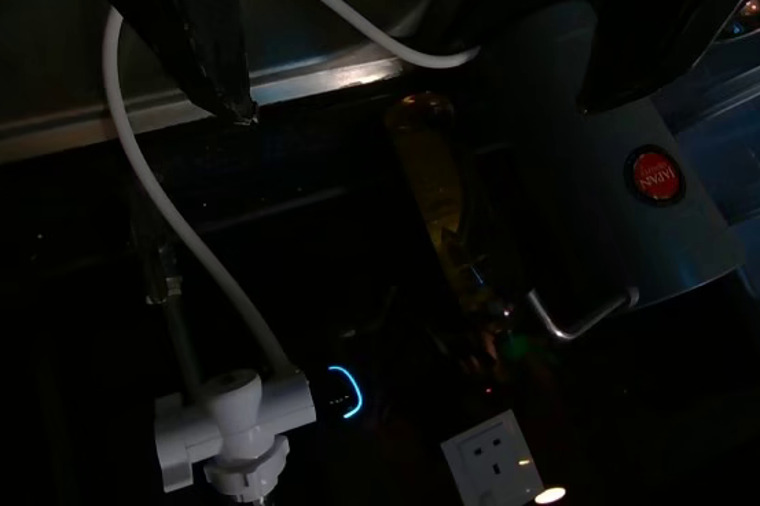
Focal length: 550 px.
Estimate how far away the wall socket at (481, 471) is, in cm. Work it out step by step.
Physical size ~ 7.8 cm
Opposite edges: (455, 482), (529, 452)
Size in the image = sqrt((529 - 455)**2 + (482 - 452)**2) = 80 px
Depth = focal length * physical size / size in the image = 550 * 7.8 / 80 = 53.6 cm
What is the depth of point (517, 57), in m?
0.44
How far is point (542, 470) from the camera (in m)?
0.52
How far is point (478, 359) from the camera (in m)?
0.53
